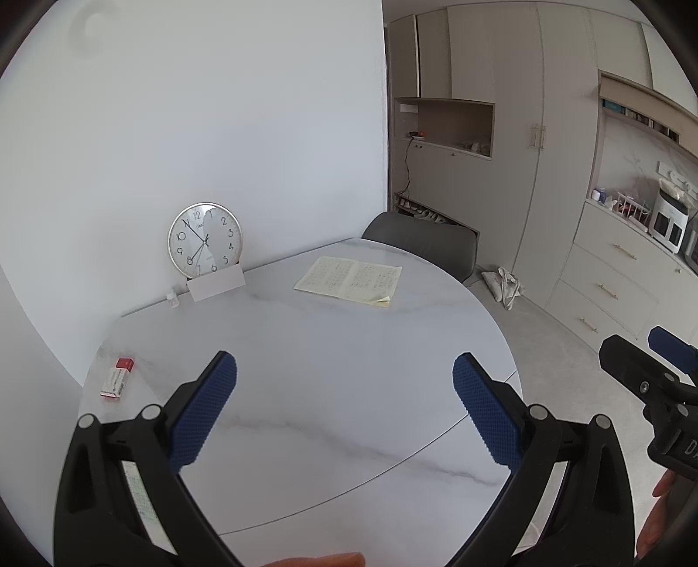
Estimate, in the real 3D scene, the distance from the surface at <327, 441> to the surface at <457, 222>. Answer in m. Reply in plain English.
Roughly 2.229 metres in a straight line.
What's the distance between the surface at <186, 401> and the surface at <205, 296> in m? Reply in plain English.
The distance is about 0.845 metres.
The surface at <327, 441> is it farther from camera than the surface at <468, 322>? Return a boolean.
False
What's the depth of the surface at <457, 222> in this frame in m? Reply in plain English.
The surface at <457, 222> sits about 2.224 metres away.
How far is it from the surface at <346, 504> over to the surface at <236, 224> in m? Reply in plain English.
Just about 0.811 metres.
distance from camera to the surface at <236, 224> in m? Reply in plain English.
Roughly 0.804 metres.
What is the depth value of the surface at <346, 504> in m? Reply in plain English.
Approximately 0.346 metres.
